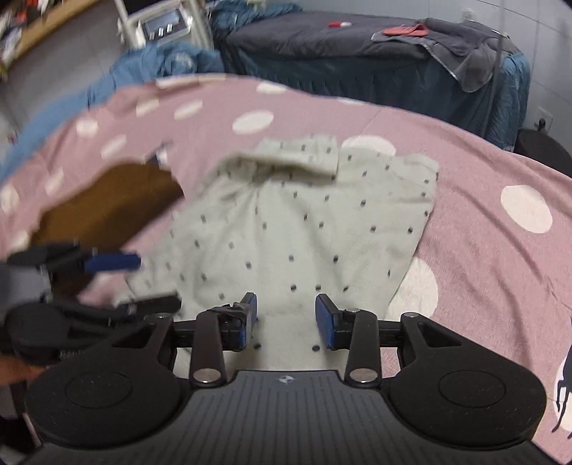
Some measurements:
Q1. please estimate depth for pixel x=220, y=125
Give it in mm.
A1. Approximately 429 mm

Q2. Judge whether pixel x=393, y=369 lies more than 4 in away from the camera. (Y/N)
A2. Y

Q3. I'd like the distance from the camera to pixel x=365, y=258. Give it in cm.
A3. Approximately 20.3 cm

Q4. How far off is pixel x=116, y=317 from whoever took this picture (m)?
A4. Approximately 0.146 m

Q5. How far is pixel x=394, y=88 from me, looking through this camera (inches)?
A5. Approximately 26.6 in

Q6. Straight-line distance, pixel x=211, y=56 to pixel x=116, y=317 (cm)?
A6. Approximately 86.6 cm

